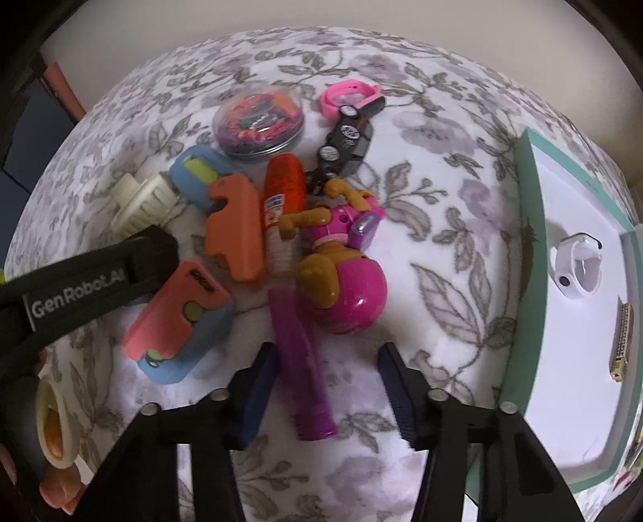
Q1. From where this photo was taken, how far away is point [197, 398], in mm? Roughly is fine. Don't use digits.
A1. one hundred nineteen millimetres

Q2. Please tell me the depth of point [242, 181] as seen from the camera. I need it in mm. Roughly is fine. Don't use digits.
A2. one hundred thirty-one millimetres

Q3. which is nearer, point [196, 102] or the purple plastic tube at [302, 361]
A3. the purple plastic tube at [302, 361]

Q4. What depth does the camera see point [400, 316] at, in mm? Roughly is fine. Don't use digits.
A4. one hundred twenty-eight millimetres

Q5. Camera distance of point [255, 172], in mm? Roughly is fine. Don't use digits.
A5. one hundred fifty-eight millimetres

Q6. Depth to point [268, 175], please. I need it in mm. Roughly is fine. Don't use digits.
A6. one hundred thirty-eight millimetres

